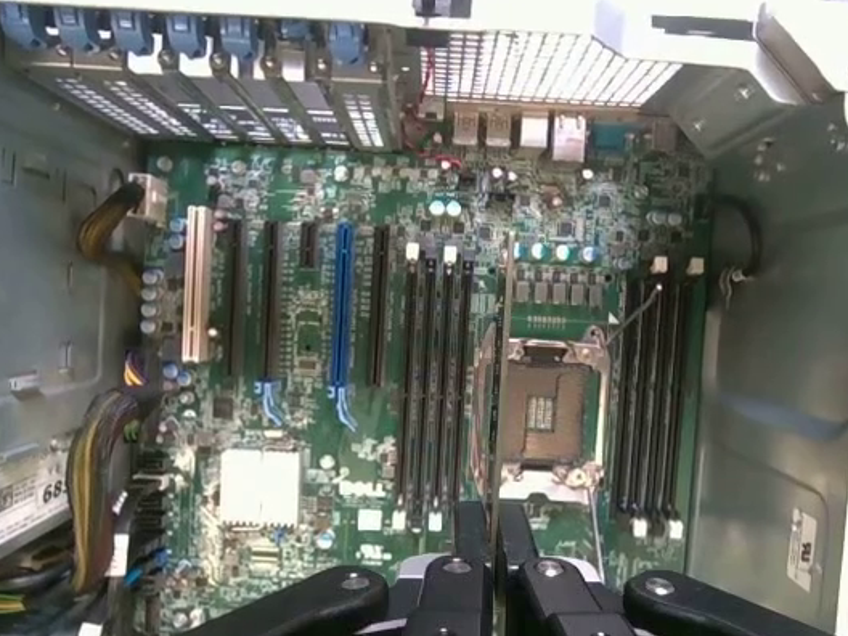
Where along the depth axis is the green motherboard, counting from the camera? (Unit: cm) roughly 36 cm
